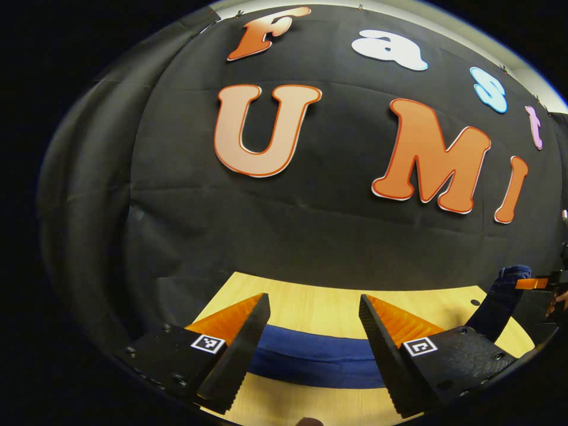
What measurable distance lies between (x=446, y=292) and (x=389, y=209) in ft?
1.829

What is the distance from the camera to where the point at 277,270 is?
0.618m

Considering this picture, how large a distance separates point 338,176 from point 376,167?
0.336 ft

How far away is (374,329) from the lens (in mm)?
89

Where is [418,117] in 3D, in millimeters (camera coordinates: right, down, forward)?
(324, -287, 334)

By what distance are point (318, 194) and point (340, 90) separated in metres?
0.320

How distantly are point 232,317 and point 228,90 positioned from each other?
1.827 ft

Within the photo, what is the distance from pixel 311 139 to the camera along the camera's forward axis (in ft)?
1.396

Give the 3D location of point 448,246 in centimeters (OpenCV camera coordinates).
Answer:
(54.3, 12.6, 44.5)

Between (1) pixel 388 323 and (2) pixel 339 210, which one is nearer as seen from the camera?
(1) pixel 388 323

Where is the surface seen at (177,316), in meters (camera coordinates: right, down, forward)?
(-0.539, 0.540, 0.669)

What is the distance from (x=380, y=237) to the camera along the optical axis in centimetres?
49.1

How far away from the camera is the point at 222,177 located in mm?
509

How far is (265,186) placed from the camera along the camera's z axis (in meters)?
0.496

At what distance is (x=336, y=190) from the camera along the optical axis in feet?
1.518

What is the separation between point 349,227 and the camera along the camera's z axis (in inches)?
19.57

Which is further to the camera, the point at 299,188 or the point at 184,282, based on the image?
the point at 184,282

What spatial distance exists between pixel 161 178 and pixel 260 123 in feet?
1.187

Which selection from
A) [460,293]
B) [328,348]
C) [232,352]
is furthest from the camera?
[460,293]

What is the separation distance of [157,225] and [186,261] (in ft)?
0.618

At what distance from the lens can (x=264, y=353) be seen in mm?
331

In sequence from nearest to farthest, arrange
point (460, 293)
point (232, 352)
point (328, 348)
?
point (232, 352) → point (328, 348) → point (460, 293)

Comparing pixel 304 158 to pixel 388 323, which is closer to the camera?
pixel 388 323
